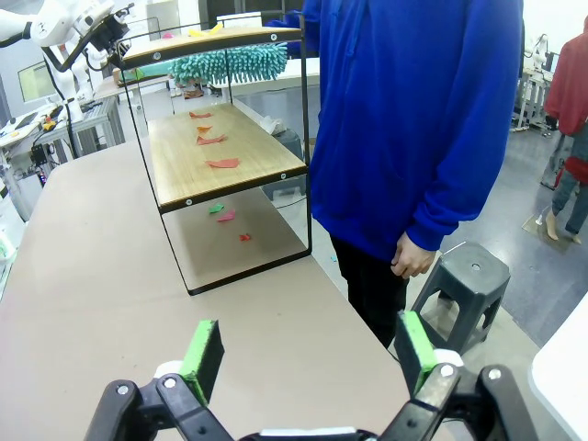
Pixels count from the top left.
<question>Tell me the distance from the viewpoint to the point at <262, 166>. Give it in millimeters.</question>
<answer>I'd say 448 millimeters.</answer>
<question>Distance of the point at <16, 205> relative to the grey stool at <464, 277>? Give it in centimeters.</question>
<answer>About 295.0 centimeters.</answer>
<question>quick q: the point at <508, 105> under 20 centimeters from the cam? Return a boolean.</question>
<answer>False</answer>
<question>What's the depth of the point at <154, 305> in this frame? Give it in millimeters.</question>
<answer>Maybe 465 millimeters.</answer>
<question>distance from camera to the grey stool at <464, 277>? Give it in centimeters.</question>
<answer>It's about 106.9 centimeters away.</answer>
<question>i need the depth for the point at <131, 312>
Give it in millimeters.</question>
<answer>Looks like 454 millimeters.</answer>
